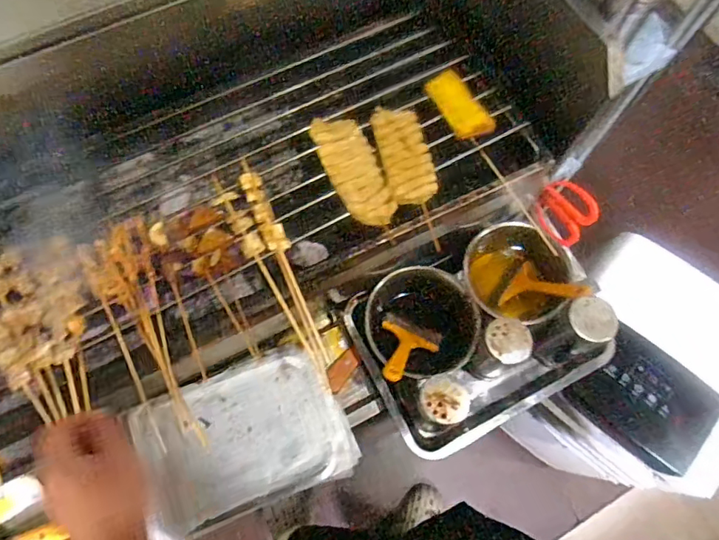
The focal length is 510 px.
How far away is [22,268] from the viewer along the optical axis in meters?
0.630

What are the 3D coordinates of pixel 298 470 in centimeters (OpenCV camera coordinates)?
(-8.5, 27.8, 73.0)

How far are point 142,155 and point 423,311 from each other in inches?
19.17

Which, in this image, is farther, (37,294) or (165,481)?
(165,481)

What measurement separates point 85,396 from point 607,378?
2.654ft

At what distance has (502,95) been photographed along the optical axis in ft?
2.409

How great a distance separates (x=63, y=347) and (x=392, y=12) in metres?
0.631

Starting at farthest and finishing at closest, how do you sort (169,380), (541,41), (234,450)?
(234,450) > (541,41) > (169,380)

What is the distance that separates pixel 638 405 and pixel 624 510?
0.920 metres

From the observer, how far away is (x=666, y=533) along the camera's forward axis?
5.178 feet

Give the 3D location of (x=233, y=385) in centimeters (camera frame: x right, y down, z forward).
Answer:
(-19.1, 17.4, 78.4)

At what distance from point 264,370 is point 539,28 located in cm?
62.2

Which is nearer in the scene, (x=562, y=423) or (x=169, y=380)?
(x=169, y=380)

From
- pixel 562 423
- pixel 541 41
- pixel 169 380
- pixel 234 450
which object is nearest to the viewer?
pixel 169 380

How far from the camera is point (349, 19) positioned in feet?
2.445

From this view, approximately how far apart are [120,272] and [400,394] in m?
0.439

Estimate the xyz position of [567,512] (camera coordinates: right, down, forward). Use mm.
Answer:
(598, 693, 1511)

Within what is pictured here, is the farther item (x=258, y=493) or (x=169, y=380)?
(x=258, y=493)

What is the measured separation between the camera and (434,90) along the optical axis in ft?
2.320

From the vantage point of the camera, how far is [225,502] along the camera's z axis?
72.4cm

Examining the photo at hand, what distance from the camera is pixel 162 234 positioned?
25.13 inches

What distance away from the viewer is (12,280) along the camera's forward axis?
627 mm

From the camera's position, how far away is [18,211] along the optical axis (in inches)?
25.48
